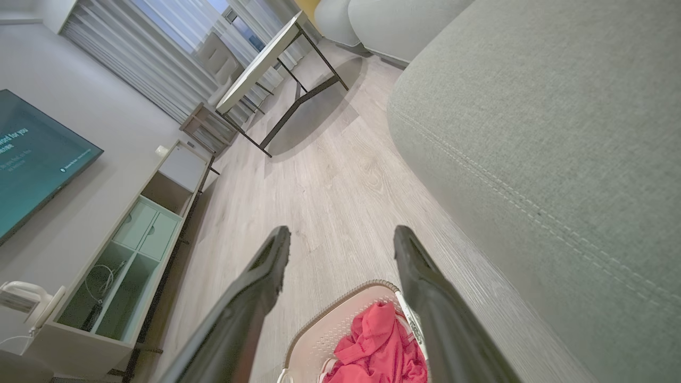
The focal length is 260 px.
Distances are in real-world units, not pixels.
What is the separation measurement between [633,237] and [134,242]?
6.616ft

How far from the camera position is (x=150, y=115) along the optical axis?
3315 mm

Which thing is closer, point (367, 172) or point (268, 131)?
point (367, 172)

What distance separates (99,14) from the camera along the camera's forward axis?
3.022 m

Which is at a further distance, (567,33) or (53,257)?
(53,257)

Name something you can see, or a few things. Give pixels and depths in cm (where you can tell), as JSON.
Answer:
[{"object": "low cabinet", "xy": [133, 240], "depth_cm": 156.3}, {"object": "table", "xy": [266, 58], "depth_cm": 154.7}, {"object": "lit screen", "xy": [38, 159]}]

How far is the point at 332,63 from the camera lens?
221.8 cm

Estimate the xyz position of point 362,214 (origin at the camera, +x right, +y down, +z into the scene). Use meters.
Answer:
(0.072, 0.080, 0.851)

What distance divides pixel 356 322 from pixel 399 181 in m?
0.444

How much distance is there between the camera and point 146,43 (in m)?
3.244

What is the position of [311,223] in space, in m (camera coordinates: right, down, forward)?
(-0.111, 0.131, 1.024)

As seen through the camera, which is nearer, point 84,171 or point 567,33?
point 567,33

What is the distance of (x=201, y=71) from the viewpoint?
3.486 metres

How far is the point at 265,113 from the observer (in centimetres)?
295.9

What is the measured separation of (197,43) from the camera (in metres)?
3.359

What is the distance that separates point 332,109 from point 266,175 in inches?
23.70

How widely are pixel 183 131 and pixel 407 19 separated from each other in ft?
11.688

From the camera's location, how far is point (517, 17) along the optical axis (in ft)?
1.058
